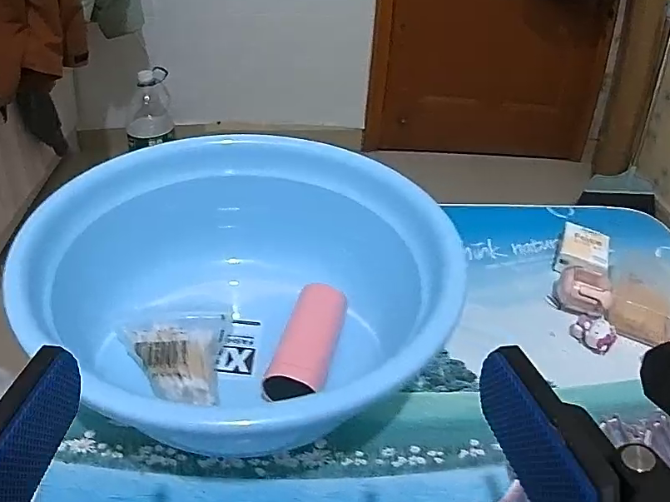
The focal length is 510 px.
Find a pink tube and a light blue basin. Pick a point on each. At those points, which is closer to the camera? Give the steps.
Pink tube: pixel (306, 341), depth ≈ 29.5 cm
Light blue basin: pixel (235, 175), depth ≈ 38.2 cm
Comparison: 29.5 < 38.2
Closer to the camera: pink tube
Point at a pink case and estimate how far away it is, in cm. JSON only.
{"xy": [581, 287], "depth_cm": 34.8}
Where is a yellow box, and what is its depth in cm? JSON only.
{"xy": [583, 247], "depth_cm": 39.8}
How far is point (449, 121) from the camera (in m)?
1.702
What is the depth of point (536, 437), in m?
0.079
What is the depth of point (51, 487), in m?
0.233
